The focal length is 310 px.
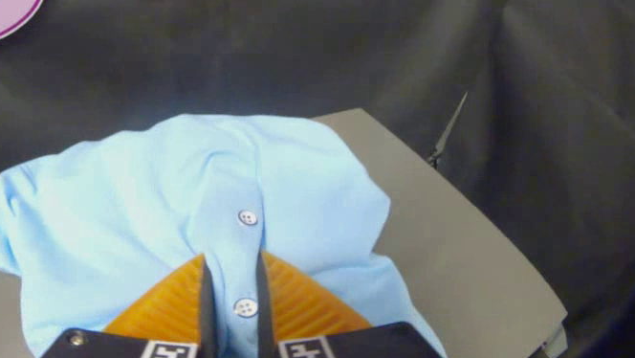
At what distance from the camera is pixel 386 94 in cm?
57.4

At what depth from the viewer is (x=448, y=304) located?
0.496ft

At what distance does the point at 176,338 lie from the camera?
0.073 m

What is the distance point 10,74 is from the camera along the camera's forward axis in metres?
0.218

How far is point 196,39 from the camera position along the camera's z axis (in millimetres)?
318

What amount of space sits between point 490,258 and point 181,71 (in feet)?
1.285

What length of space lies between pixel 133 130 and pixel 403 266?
0.386 metres

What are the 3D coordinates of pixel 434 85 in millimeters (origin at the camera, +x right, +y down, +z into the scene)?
(272, -221, 639)

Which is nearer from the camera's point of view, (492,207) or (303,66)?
(303,66)

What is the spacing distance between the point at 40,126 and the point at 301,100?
39.6cm

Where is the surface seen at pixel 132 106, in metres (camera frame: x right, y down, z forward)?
(-0.238, -0.104, 0.346)

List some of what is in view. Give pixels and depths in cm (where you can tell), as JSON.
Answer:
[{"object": "flat grey desk", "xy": [462, 257], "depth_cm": 17.4}, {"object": "shirt", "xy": [155, 209]}]

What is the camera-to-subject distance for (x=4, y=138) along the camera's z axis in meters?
0.270

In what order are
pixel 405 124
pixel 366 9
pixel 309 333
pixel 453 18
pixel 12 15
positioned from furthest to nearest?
pixel 405 124 > pixel 453 18 > pixel 366 9 > pixel 12 15 > pixel 309 333

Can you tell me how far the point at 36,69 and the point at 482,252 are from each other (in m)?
0.479

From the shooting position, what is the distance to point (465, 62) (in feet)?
2.106

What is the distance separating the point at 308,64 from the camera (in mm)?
430

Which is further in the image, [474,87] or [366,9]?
[474,87]
